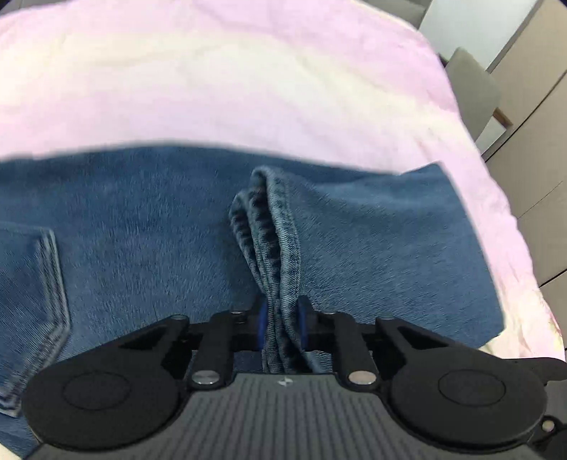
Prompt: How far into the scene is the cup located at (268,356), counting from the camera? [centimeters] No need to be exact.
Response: I can't find the cup in this picture.

Prompt: Please identify which of the surface at (453,148) and the surface at (150,87) is nearest the camera.
Response: the surface at (150,87)

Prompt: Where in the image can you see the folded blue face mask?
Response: I don't see a folded blue face mask.

